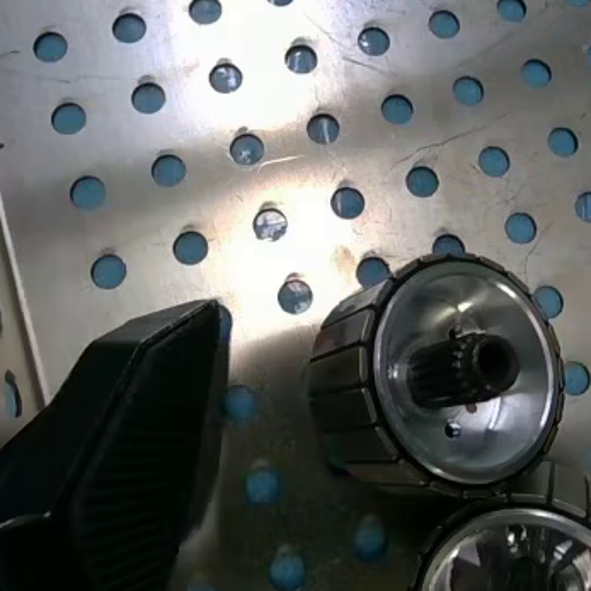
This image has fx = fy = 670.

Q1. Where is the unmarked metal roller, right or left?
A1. Right

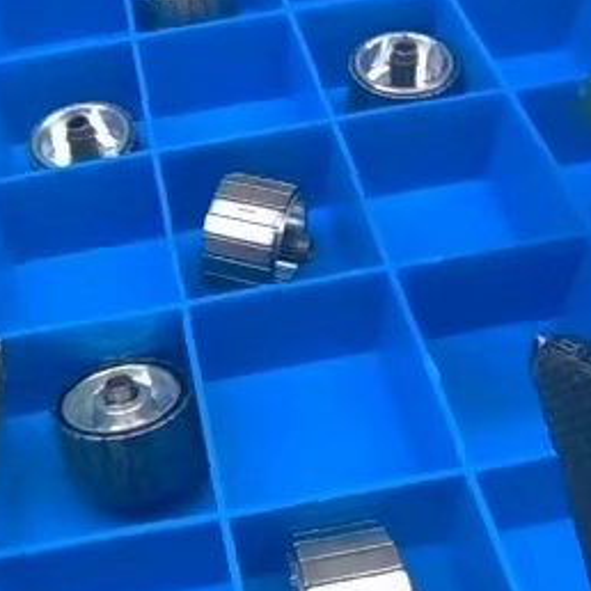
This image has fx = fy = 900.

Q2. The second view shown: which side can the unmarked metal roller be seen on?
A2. Left

